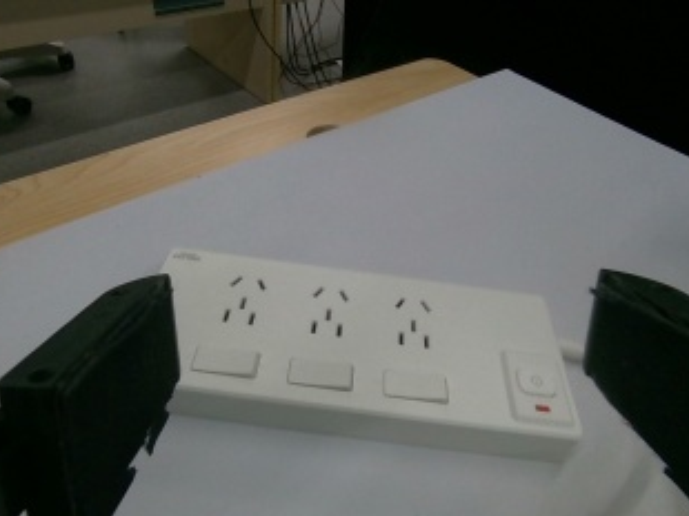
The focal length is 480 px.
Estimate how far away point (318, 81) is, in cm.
181.0
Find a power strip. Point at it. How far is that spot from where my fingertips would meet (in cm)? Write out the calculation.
Where the fingertips would meet: at (372, 299), depth ≈ 11.4 cm
Power strip: at (358, 354), depth ≈ 23.2 cm
Forward = object depth − fingertip depth = 23.2 − 11.4 = 11.8 cm
Right of the fingertips ≈ 0.4 cm
Down from the fingertips ≈ 3.4 cm
Total distance = √(forward² + right² + down²) = √(11.8² + 0.4² + 3.4²) = 12.3 cm
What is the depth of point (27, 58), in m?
1.720
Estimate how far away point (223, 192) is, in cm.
34.7
